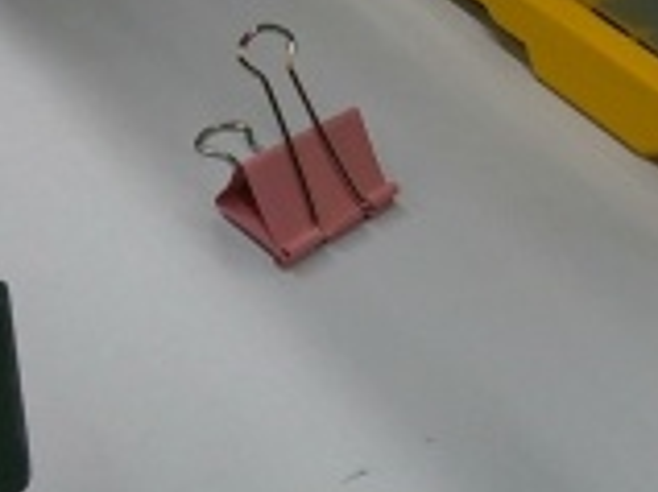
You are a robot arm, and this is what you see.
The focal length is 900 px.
Q1. For this image, is the camera closer to the pink binder clip at pixel [304, 192] or not, when compared with the spot at pixel [407, 465]?
A1. Nope.

Q2. What's the length of the vector from the pink binder clip at pixel [304, 192] to the spot at pixel [407, 465]?
A2. Approximately 7.5 cm.

Q3. Tell me the distance from the viewpoint to the spot at pixel [217, 43].
A3. Around 29.2 cm.

Q4. What is the distance between the camera and the spot at pixel [217, 274]?
A4. Around 21.8 cm.

Q5. Figure out whether the spot at pixel [47, 142] or the spot at pixel [225, 415] is nearer the camera.
A5. Should be the spot at pixel [225, 415].

Q6. How far away from the viewer does the spot at pixel [569, 419] sit?
A6. Somewhere near 20.2 cm.

Q7. Give me the range from the camera to the spot at pixel [399, 84].
A7. About 29.2 cm from the camera.

Q8. Using depth, how far is the spot at pixel [399, 84] from the spot at pixel [217, 43]?
A8. roughly 6.0 cm

